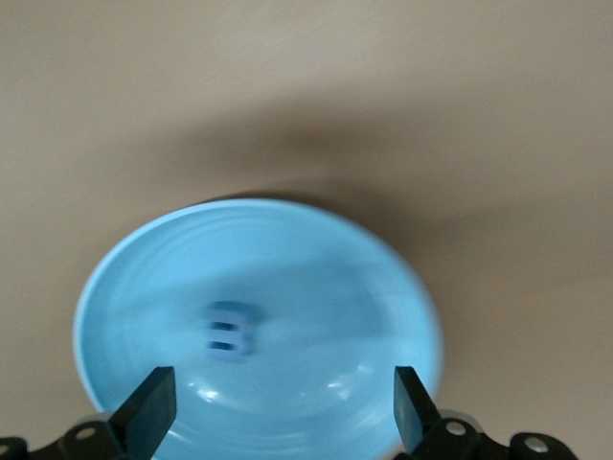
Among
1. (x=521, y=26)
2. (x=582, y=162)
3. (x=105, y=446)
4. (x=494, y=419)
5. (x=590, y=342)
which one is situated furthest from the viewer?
(x=494, y=419)

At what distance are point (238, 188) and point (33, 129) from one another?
104 mm

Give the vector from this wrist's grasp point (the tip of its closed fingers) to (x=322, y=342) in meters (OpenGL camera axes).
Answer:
(0.018, -0.002, -0.056)

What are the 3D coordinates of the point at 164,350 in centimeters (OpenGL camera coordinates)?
(-8.6, -6.9, -22.0)

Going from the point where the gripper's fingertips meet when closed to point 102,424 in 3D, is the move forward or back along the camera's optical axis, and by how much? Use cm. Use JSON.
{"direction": "back", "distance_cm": 5.7}

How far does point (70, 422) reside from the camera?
249 mm

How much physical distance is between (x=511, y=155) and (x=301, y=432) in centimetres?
20.8

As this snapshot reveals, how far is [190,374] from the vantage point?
227 millimetres

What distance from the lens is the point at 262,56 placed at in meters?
0.17

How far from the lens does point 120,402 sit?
21.9cm

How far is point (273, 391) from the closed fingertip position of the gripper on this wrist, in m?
0.08

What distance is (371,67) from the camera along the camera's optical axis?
0.17m

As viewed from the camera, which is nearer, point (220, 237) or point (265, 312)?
point (220, 237)

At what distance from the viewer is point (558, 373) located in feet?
0.78

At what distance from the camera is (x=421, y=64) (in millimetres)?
173

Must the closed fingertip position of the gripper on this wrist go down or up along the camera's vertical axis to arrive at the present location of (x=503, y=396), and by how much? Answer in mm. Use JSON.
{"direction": "down", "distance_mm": 45}

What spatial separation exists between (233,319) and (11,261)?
12.9 centimetres

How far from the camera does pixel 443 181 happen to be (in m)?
0.19

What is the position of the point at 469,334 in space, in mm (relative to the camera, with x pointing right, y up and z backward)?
(98, -61, -226)

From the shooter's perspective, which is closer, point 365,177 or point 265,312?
point 365,177

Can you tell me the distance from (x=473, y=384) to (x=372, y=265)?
0.12 metres

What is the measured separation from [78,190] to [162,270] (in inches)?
2.37

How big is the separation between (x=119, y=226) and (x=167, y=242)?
0.106 ft

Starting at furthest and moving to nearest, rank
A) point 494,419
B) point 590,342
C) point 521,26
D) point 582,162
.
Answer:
point 494,419, point 590,342, point 582,162, point 521,26

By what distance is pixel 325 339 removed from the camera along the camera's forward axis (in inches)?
8.64

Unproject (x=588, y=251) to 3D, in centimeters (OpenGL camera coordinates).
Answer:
(15.7, -1.0, -20.7)
